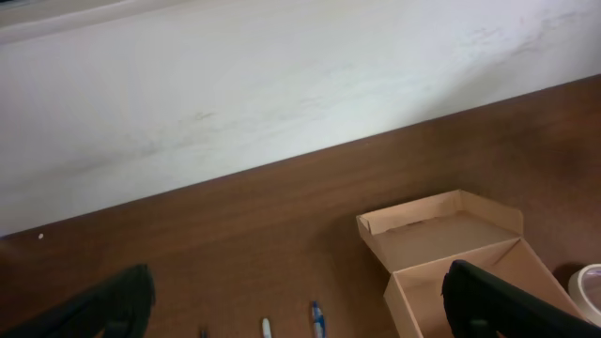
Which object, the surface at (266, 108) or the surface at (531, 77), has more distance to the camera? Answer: the surface at (531, 77)
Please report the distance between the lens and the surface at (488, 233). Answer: 45.1 cm
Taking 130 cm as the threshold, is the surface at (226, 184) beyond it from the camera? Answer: no
